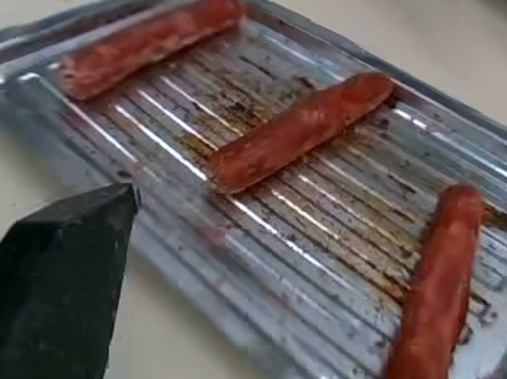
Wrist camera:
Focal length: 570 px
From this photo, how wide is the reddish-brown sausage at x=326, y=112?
1.7 centimeters
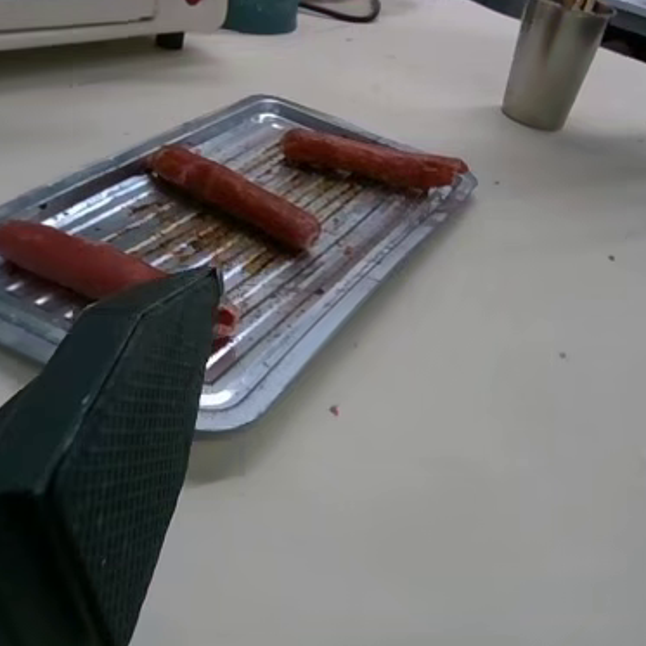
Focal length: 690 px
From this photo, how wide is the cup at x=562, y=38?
4.9 centimeters
